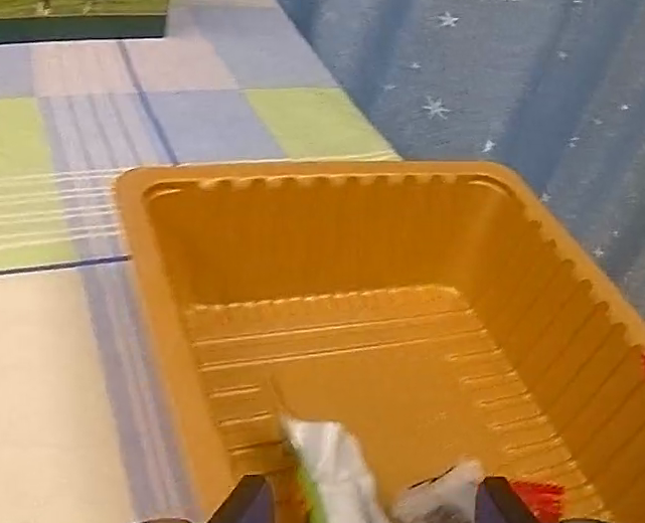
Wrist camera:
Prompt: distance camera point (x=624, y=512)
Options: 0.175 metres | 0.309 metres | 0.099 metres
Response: 0.309 metres

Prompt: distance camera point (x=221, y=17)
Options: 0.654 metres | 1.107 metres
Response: 0.654 metres

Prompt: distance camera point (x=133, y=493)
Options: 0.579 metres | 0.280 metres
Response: 0.280 metres

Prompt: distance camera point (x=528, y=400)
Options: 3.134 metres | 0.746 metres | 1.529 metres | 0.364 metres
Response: 0.364 metres

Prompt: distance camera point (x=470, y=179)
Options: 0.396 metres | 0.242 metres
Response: 0.396 metres

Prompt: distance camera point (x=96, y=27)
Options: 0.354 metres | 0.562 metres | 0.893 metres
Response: 0.562 metres

